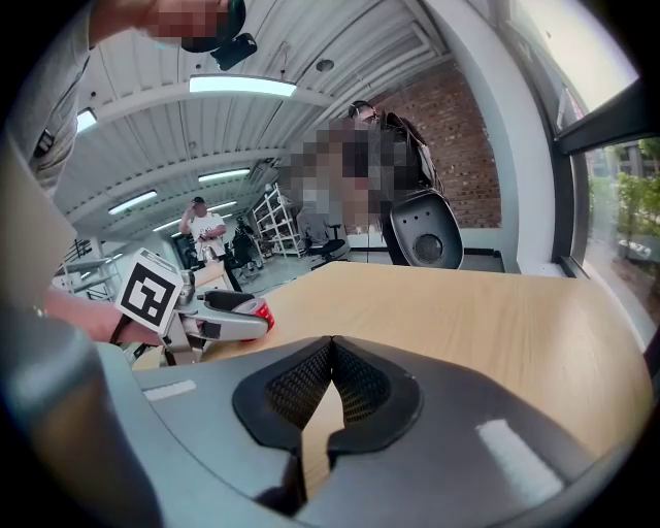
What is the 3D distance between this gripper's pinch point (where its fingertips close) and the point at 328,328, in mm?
110

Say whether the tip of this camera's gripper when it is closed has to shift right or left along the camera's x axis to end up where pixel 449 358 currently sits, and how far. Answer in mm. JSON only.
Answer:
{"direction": "right", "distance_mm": 116}

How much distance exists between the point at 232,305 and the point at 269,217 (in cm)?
533.0

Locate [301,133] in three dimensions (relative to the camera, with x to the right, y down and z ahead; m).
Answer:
(-0.708, -2.985, 3.017)

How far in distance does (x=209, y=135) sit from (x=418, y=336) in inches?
146.65

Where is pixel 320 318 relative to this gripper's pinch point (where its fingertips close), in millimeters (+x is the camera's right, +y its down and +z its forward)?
(-11, 37, 129)

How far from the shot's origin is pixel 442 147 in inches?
57.92

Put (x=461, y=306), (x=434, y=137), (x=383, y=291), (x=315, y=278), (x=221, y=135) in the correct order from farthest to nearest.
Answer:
(x=221, y=135) > (x=434, y=137) > (x=315, y=278) > (x=383, y=291) > (x=461, y=306)

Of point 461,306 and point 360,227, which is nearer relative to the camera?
point 461,306

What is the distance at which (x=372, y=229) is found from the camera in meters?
2.87

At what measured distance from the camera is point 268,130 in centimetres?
251.2

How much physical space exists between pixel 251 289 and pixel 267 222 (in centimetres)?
306.0

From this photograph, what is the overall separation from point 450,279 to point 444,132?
2.34 meters

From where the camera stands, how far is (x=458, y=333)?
0.13 meters

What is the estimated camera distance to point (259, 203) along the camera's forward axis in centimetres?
511.0

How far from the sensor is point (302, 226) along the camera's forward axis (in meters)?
2.40

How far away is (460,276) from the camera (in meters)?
0.21

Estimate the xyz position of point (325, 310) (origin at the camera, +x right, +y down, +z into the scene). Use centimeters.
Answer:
(-1.1, 8.3, 25.1)

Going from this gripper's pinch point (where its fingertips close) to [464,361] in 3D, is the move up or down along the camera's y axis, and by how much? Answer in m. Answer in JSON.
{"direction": "down", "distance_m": 0.037}

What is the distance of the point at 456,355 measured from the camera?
4.30 inches

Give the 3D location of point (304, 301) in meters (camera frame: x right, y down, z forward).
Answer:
(-0.053, 0.080, 0.299)

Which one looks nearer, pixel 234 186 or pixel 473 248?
pixel 473 248

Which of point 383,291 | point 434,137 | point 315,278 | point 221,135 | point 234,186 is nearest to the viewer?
point 383,291

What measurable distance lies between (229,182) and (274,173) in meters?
1.57

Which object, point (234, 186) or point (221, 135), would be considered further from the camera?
point (234, 186)

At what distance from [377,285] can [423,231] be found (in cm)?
67.2

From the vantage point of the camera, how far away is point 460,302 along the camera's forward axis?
165 millimetres
